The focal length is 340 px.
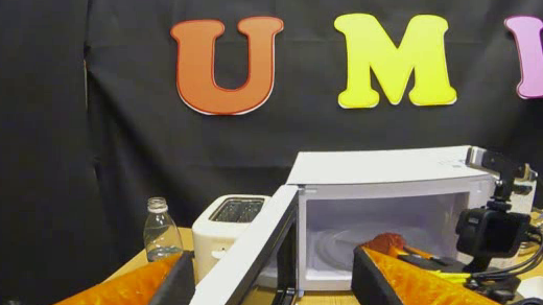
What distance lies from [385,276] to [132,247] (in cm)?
96.7

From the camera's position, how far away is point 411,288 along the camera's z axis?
110 mm

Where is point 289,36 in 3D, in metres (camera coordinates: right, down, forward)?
(0.047, -0.343, 0.819)

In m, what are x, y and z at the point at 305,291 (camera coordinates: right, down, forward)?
(0.055, 0.272, 0.523)

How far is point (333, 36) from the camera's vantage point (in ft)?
2.667

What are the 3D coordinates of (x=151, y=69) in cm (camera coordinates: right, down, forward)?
(-32.5, -24.5, 83.0)

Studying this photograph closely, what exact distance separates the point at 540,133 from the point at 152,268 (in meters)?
1.051

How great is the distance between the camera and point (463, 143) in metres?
0.798

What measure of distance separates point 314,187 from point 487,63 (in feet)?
2.282

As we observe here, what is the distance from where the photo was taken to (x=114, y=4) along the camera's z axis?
80.0cm

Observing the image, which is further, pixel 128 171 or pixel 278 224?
pixel 128 171

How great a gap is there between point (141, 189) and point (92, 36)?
51.8cm

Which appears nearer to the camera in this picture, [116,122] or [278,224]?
[278,224]

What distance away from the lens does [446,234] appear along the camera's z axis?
1.725 feet

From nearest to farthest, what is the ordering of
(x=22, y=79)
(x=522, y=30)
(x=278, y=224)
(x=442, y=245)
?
1. (x=278, y=224)
2. (x=442, y=245)
3. (x=22, y=79)
4. (x=522, y=30)

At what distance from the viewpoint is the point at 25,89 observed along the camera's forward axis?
63.6 centimetres

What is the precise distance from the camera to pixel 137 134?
84.7cm

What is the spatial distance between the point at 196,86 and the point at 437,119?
25.43 inches

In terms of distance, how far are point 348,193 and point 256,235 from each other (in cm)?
18.0

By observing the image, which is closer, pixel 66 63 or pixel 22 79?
pixel 22 79

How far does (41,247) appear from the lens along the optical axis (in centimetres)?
68.0

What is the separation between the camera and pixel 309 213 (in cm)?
57.6

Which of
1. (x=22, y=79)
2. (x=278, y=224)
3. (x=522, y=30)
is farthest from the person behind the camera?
(x=522, y=30)
